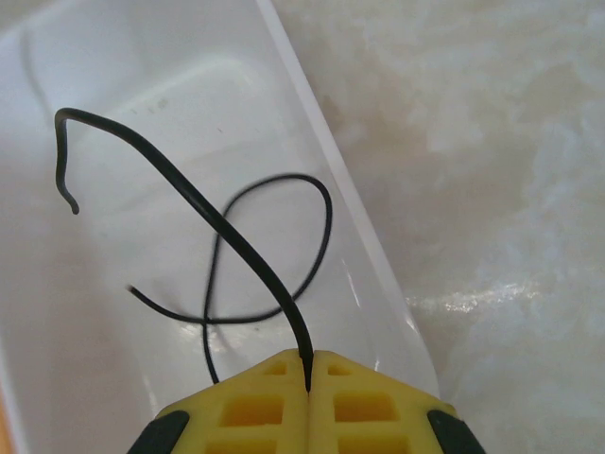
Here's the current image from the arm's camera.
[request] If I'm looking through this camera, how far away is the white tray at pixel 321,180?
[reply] Depth: 7.7 inches.
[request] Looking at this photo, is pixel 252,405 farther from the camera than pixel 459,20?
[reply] nope
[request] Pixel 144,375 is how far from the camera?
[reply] 8.0 inches.
